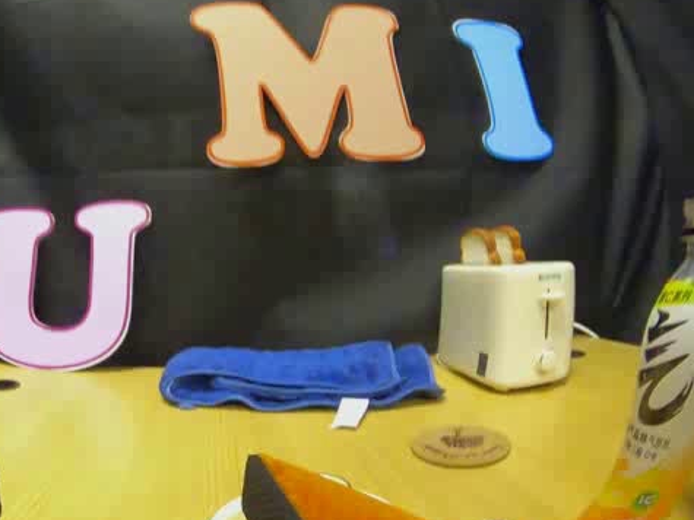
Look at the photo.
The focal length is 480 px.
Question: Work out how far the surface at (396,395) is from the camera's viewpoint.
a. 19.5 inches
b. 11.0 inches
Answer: a

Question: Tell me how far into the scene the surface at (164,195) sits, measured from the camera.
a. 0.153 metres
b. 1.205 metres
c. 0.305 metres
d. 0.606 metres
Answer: d

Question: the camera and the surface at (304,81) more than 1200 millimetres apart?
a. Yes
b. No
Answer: b

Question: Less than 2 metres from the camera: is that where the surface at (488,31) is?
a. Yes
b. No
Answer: a

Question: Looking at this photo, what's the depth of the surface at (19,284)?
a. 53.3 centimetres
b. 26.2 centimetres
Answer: a

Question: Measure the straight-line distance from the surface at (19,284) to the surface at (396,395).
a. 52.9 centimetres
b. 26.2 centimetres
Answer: a

